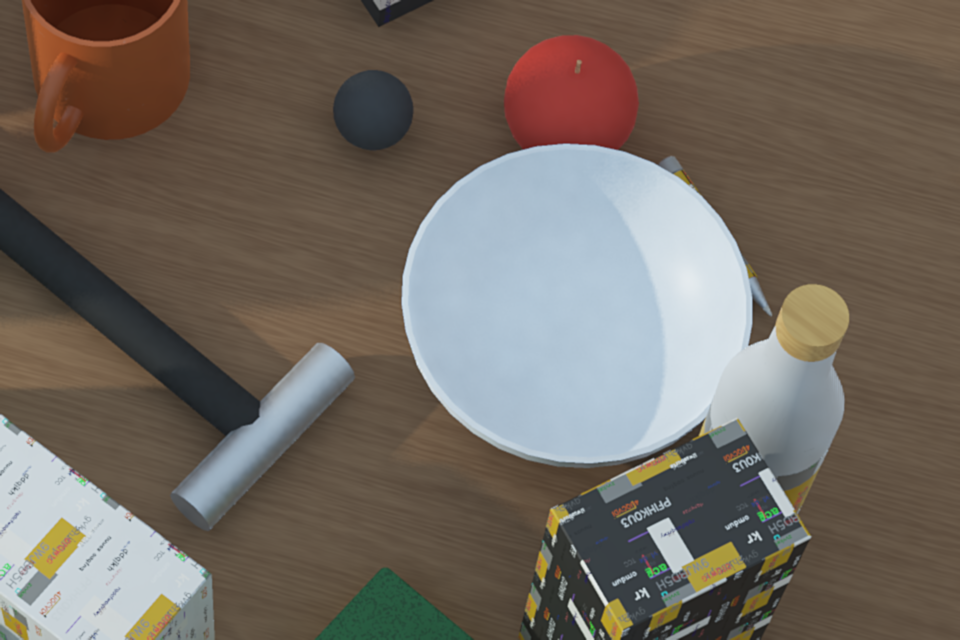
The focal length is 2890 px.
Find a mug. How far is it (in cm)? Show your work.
Location: (105, 71)
Edges: (33, 76), (189, 69)
Size in pixels = √((189 - 33)² + (76 - 69)²) = 156 px
Real size ≈ 8.2 cm
Distance from the camera = focal length · real size / size in pixels = 2890 · 8.2 / 156 = 151.9 cm
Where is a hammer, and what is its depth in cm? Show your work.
Location: (183, 369)
Edges: (28, 211), (281, 454)
Size in pixels = √((281 - 28)² + (454 - 211)²) = 351 px
Real size ≈ 18.8 cm
Distance from the camera = focal length · real size / size in pixels = 2890 · 18.8 / 351 = 154.8 cm
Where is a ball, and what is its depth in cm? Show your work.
Location: (373, 110)
Edges: (333, 110), (413, 110)
Size in pixels = 413 - 333 = 80 px
Real size ≈ 4.2 cm
Distance from the camera = focal length · real size / size in pixels = 2890 · 4.2 / 80 = 151.7 cm
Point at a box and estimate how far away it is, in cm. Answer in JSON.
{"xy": [670, 550], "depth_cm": 127.3}
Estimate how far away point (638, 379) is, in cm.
149.9
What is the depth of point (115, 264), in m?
1.512
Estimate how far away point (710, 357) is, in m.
1.485
